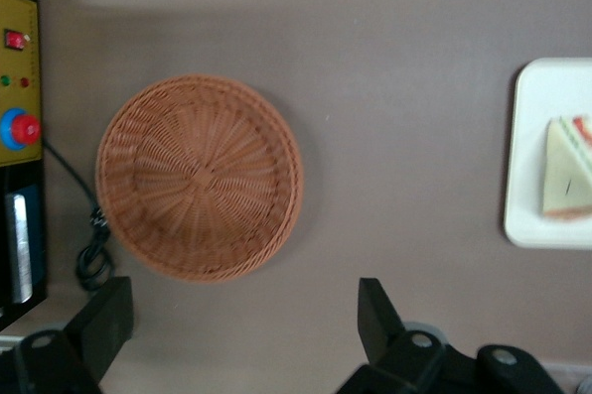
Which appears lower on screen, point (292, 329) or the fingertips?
Point (292, 329).
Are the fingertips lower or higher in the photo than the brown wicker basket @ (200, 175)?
Lower.
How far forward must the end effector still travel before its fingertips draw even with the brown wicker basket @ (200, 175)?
Approximately 411mm.
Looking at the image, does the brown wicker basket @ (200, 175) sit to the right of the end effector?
no
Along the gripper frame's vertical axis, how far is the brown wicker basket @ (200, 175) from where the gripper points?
Down 37mm.
